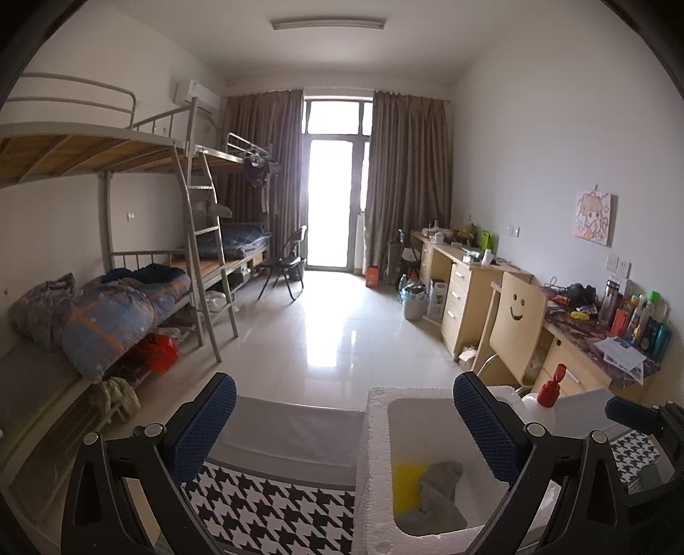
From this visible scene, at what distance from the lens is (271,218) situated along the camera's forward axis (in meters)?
3.312

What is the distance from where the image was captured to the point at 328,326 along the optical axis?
2265 millimetres

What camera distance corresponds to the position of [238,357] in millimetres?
1721

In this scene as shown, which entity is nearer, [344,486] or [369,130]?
[344,486]

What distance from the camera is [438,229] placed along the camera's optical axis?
2.767 metres

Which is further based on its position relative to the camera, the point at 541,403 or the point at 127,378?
the point at 127,378

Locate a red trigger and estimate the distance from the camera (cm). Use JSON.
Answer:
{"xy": [546, 397], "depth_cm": 22.1}

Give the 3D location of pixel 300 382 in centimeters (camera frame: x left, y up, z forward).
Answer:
(26.1, -52.6, 155.5)

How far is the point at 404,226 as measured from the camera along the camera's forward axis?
3384 millimetres

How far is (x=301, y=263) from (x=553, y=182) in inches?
108.16

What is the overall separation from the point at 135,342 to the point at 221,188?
3.099 meters

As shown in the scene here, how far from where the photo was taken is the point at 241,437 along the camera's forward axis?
0.336 metres

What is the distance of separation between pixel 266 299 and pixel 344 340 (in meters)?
1.076

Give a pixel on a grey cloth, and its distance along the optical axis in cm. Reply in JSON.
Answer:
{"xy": [440, 487], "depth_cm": 22.7}

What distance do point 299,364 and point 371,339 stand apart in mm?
666

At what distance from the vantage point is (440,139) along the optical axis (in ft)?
9.673

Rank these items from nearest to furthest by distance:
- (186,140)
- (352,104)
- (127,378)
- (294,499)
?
(294,499) < (127,378) < (186,140) < (352,104)

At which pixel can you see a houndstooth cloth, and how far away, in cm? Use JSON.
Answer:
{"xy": [273, 512], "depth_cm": 22.9}

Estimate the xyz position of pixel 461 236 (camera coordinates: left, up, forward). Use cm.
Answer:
(-125.0, 64.4, 253.2)

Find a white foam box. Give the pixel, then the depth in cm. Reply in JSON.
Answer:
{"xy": [376, 431], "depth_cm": 19.3}

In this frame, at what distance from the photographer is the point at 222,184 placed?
3.239 m
